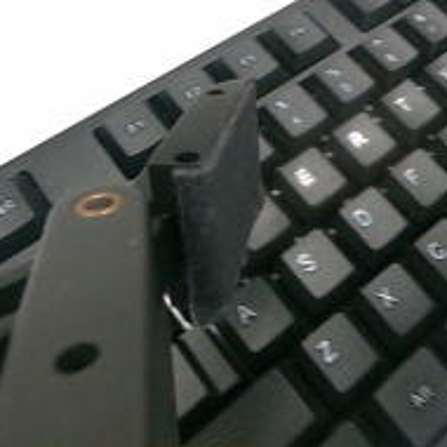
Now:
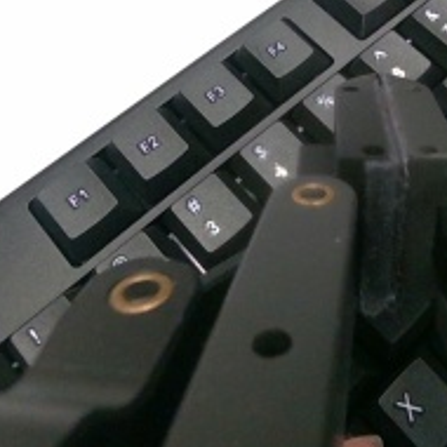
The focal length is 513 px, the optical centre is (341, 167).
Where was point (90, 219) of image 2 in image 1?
[144, 143]
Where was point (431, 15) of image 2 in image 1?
[419, 18]
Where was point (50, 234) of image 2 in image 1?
[110, 153]
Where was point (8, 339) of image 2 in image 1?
hidden
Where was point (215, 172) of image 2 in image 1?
hidden
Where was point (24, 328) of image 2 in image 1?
hidden
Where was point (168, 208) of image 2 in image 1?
hidden
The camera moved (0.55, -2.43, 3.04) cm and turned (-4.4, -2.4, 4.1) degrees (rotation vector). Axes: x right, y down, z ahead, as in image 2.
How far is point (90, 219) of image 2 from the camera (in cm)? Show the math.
In image 1: (144, 143)
Lens distortion: small
Corrected for the turn = (144, 143) rotated by (4.4, 2.4, -4.1) degrees = (165, 117)
Shift in y = 117 − 219 = -102 px
Pixels from centre = 117 − 167 = -50 px
Depth = (focal length × move down − pixels from centre × move ahead) / shift = (513 × (-2.43) − (-50) × 3.04) / (-102) = (-1246.59 − (-152)) / (-102) = -1094.59 / (-102) = 10.7 cm
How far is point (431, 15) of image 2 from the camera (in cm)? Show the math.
In image 1: (419, 18)
Lens distortion: small
Corrected for the turn = (419, 18) rotated by (4.4, 2.4, -4.1) degrees = (431, -33)
Shift in y = -33 − 15 = -48 px
Pixels from centre = -33 − 167 = -200 px
Depth = (focal length × move down − pixels from centre × move ahead) / shift = (513 × (-2.43) − (-200) × 3.04) / (-48) = (-1246.59 − (-608)) / (-48) = -638.59 / (-48) = 13.3 cm
